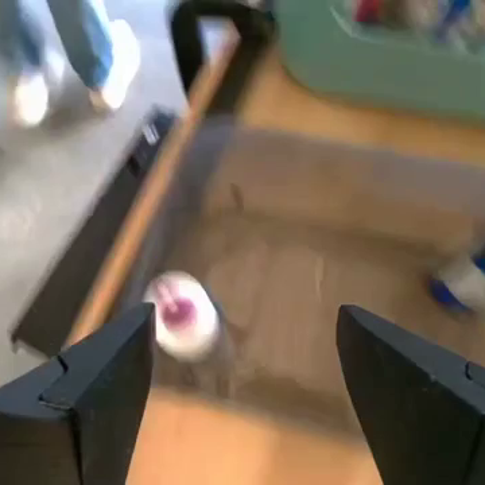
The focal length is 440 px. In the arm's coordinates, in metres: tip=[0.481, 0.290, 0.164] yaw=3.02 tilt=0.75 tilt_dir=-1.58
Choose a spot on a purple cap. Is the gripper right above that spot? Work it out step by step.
Purple cap: pixel (183, 313)
Going straight down, the gripper lands at: (251, 382)
Gap right in the picture ≈ -0.025 m
Gap up in the picture ≈ 0.018 m
Picture right, in the arm's axes = (cos(yaw), sin(yaw)) = (cos(3.02), sin(3.02)) = (-0.993, 0.121)
Picture up, in the arm's axes = (-sin(yaw), cos(yaw)) = (-0.121, -0.993)
Move = gap right · picture right + gap up · picture up = -0.025 · (-0.993, 0.121) + 0.018 · (-0.121, -0.993) = (0.023, -0.021) m
Target = tip + move = (0.481, 0.290) + (0.023, -0.021) = (0.504, 0.269) m
Length of the move = √(0.023² + (-0.021)²) = 0.031 m
Lined up (within 0.02 m)? 0.031 ≥ 0.02, so no
